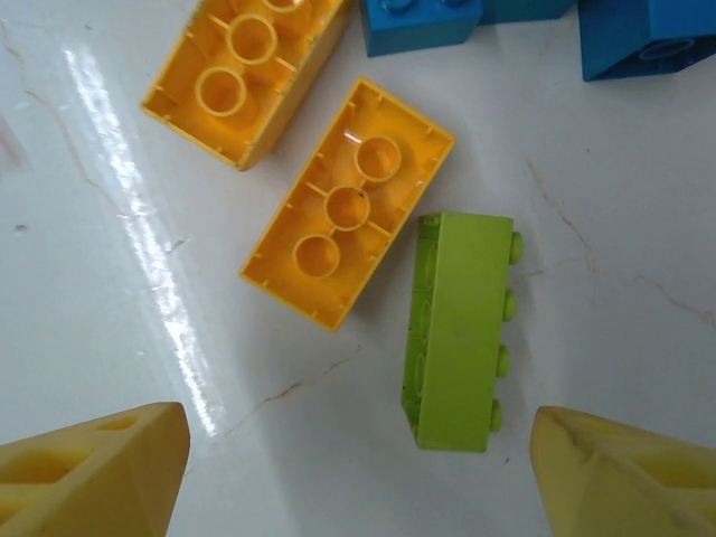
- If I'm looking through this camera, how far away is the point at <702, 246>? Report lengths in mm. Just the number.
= 147
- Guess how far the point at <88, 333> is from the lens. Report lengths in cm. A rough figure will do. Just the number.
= 14
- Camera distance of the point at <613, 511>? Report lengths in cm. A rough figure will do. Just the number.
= 7
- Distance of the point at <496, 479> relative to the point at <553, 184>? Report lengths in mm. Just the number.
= 103
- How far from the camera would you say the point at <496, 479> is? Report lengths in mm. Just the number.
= 152
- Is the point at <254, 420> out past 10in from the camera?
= No
